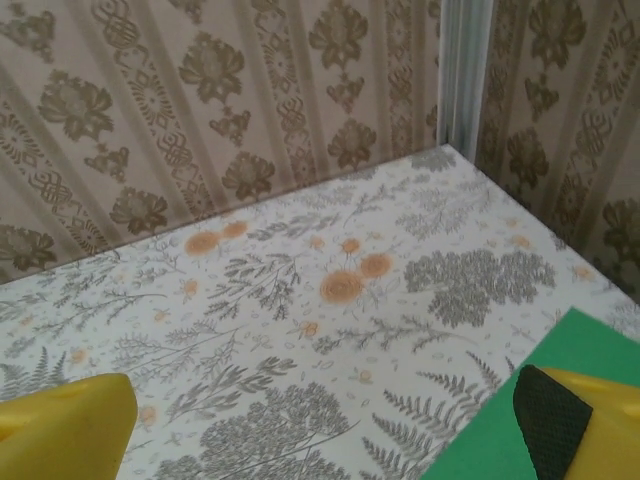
- fingertips to the thin bright green paper sheet near 487,450 (centimeters): 21.8
